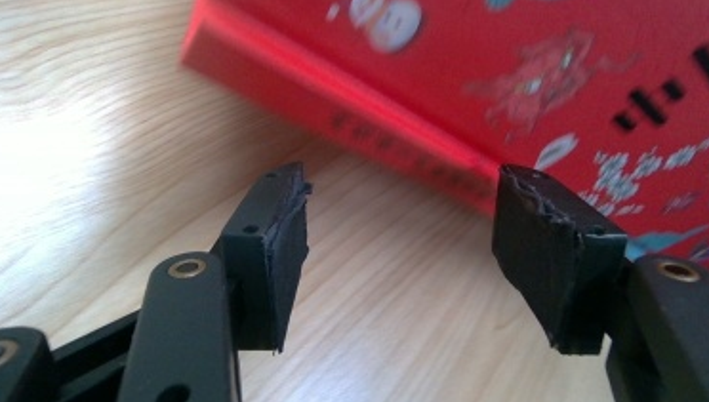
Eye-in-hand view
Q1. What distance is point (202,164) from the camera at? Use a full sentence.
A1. The camera's distance to point (202,164) comes out to 0.137 m.

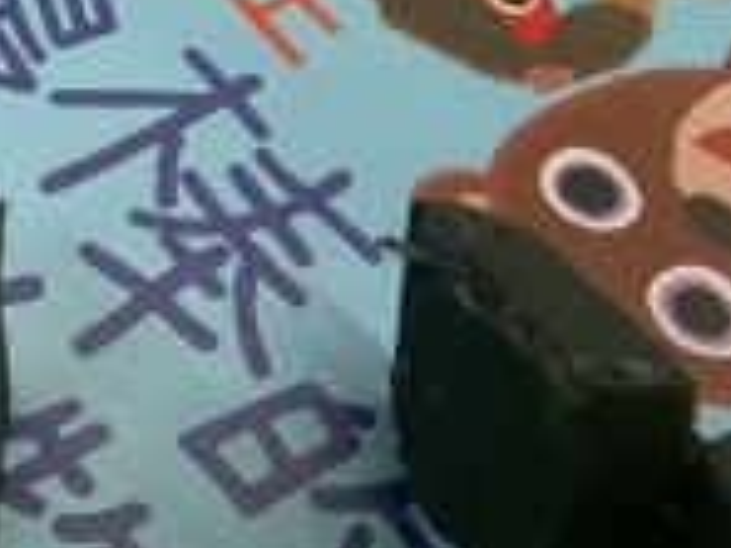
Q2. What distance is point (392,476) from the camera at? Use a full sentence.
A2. The camera's distance to point (392,476) comes out to 0.110 m.

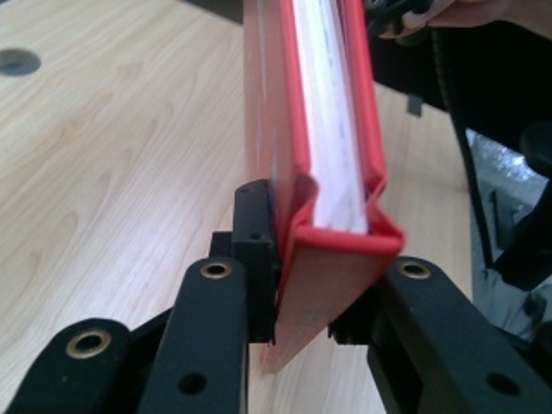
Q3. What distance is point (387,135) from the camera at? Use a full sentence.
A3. The camera's distance to point (387,135) comes out to 0.476 m.

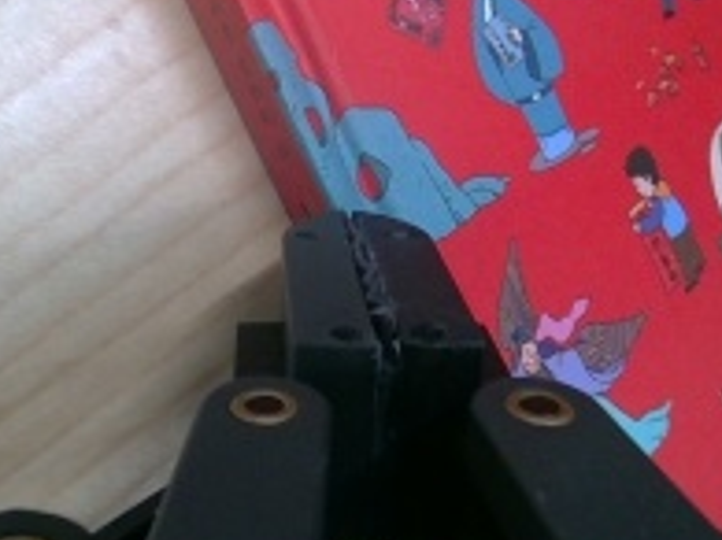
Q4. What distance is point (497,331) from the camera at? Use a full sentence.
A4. The camera's distance to point (497,331) comes out to 0.105 m.

